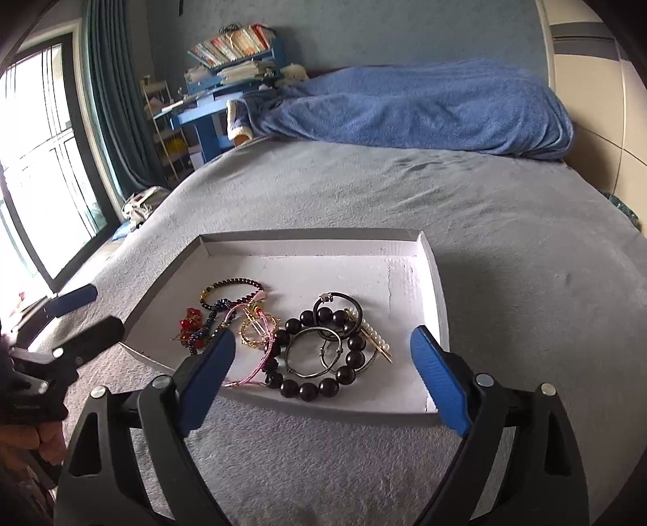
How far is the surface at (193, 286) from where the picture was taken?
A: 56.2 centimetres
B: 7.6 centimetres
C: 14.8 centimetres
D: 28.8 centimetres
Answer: D
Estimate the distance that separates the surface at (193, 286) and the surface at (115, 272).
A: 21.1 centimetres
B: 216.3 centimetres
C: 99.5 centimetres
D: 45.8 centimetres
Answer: A
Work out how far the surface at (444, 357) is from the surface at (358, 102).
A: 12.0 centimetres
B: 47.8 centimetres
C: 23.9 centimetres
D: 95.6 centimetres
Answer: D
